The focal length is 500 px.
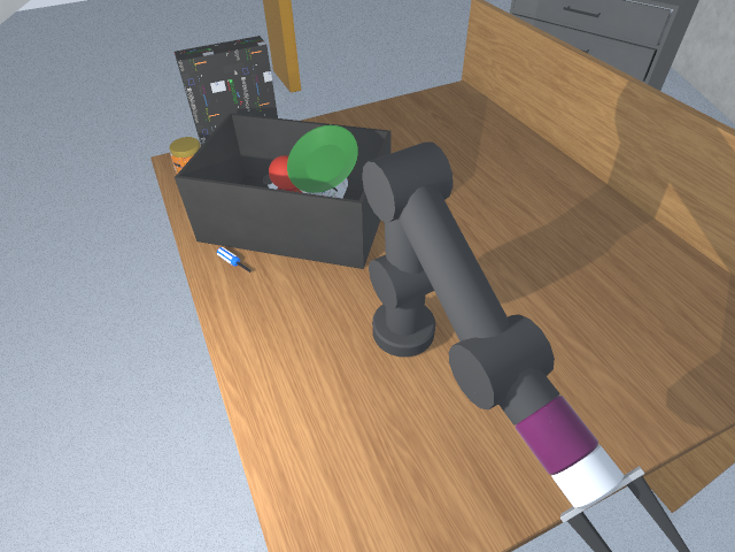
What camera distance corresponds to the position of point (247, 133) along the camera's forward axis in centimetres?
116.8

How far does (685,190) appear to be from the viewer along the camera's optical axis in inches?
40.90

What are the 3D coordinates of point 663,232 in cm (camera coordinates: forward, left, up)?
(109.4, -64.1, 9.4)

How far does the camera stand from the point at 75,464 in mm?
1489

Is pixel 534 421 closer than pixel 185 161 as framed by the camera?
Yes

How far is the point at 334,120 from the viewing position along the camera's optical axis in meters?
1.453

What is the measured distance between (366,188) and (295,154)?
0.414 meters

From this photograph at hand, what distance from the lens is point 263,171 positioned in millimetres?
1238

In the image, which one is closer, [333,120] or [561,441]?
[561,441]

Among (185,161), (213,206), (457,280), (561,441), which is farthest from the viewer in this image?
(185,161)

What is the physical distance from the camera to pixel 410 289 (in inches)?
30.03

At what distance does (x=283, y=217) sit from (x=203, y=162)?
0.772 ft

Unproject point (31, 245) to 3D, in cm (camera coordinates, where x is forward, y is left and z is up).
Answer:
(217.2, 148.4, 13.6)

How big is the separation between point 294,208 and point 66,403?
122.3cm

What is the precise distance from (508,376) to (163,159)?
111.6cm

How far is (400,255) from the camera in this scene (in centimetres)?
73.8

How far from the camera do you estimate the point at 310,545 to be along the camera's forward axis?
66.9 centimetres
